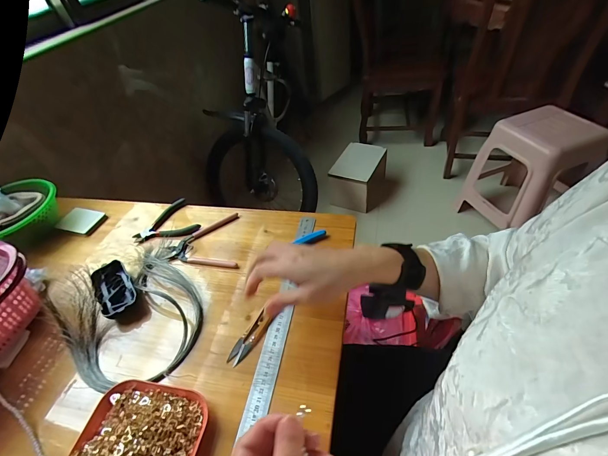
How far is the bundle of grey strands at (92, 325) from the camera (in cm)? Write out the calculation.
Edge pixels: (69, 350), (196, 287)
Real span ≈ 21.3 cm
Span in pixels = √((196 - 69)² + (350 - 287)²) = 142 px
Focal length ≈ 310 px
Depth = focal length · real span / span in pixels = 310 · 21.3 / 142 = 46.5 cm
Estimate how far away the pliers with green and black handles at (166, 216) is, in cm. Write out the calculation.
Edge pixels: (132, 236), (185, 205)
Real span ≈ 12.0 cm
Span in pixels = √((185 - 132)² + (236 - 205)²) = 61 px
Depth = focal length · real span / span in pixels = 310 · 12.0 / 61 = 61.0 cm
